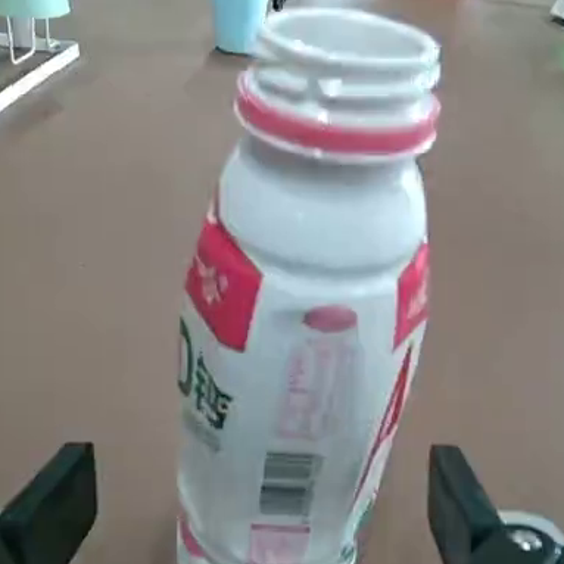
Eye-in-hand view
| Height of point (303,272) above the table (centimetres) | 15.5 |
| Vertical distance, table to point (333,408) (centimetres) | 12.1 |
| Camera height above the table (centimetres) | 22.5 |
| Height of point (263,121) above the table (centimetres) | 18.2 |
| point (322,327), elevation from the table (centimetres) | 14.4 |
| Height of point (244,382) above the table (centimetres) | 12.4 |
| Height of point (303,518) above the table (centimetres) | 7.7 |
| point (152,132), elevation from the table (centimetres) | 0.0 |
